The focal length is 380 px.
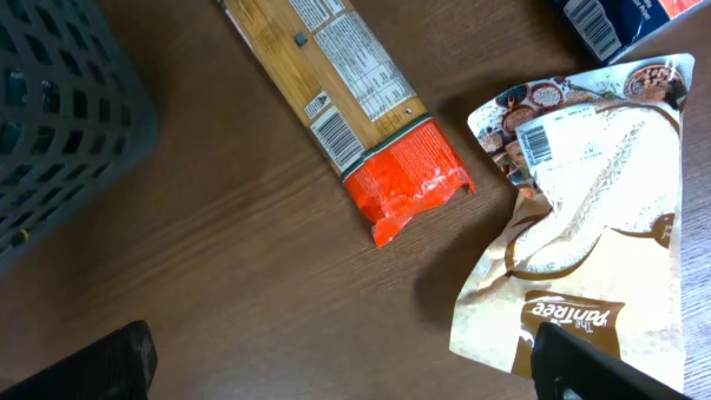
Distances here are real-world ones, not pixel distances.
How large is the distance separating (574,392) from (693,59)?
0.935 feet

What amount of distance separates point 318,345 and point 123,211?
0.232 metres

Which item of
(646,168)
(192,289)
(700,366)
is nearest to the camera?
(646,168)

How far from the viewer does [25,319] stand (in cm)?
40.4

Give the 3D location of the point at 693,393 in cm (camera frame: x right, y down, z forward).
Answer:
(24.3, 13.9, 28.0)

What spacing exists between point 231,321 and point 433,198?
216 mm

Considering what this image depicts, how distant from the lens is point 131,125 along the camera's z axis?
1.021 feet

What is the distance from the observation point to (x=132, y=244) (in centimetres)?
37.0

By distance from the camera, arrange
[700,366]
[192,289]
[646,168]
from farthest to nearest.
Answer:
[192,289], [700,366], [646,168]

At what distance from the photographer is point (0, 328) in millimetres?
412

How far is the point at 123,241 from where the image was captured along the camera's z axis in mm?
372

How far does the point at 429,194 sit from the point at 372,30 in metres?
0.143

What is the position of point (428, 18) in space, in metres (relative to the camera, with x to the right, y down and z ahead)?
(0.057, -0.143, 0.302)

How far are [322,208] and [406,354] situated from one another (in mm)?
141

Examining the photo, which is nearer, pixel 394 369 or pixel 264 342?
pixel 394 369

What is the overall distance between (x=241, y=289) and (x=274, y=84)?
7.35 inches

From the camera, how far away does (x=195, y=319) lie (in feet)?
1.180

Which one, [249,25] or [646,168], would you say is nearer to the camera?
[646,168]

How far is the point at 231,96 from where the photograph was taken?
340 mm

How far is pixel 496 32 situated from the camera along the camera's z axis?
0.958ft

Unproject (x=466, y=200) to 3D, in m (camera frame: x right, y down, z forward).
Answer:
(0.087, 0.000, 0.303)

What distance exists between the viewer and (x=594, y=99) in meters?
0.253

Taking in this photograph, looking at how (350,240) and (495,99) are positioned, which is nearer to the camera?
(495,99)
